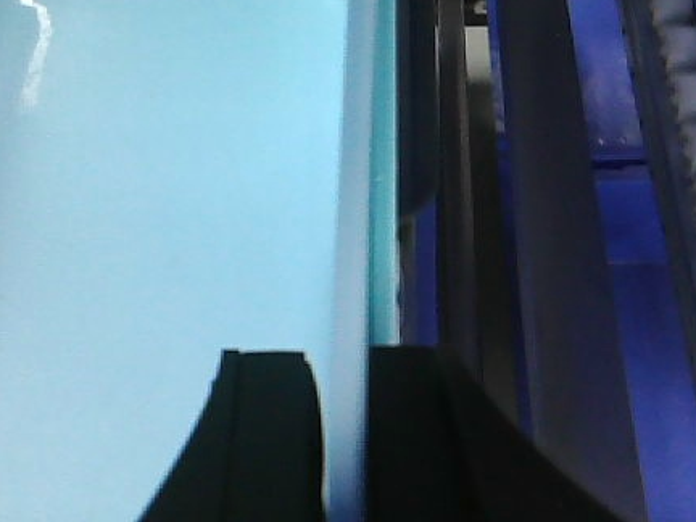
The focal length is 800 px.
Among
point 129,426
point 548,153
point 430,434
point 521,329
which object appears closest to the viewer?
point 430,434

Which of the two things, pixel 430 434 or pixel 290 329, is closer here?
pixel 430 434

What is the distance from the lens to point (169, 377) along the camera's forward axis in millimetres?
221

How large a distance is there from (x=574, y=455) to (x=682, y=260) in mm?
142

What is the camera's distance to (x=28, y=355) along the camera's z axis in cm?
21.8

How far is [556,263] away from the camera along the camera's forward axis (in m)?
0.341

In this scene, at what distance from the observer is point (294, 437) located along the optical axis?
0.300 feet

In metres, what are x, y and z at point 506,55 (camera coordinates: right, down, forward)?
(0.079, -0.102, 0.391)

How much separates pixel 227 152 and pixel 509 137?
190mm

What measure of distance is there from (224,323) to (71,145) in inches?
2.61

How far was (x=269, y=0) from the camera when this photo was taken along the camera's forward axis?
23.8 cm

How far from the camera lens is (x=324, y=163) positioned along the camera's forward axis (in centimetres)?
24.0

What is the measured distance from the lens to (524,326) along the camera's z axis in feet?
1.046

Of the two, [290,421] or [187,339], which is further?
[187,339]

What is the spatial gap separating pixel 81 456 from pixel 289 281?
7.2cm

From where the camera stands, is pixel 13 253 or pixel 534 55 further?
pixel 534 55

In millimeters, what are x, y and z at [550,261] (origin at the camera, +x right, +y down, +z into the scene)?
(86, 0, 344)

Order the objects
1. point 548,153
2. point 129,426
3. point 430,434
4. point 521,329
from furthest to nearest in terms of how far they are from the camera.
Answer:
point 548,153 > point 521,329 > point 129,426 > point 430,434

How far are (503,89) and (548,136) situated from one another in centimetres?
3.2

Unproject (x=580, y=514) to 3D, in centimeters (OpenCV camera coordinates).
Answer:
(2.1, 2.3, 7.6)

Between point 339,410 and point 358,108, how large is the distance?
77 millimetres

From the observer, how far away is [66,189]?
223 millimetres

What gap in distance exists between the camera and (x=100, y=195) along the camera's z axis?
0.223 meters
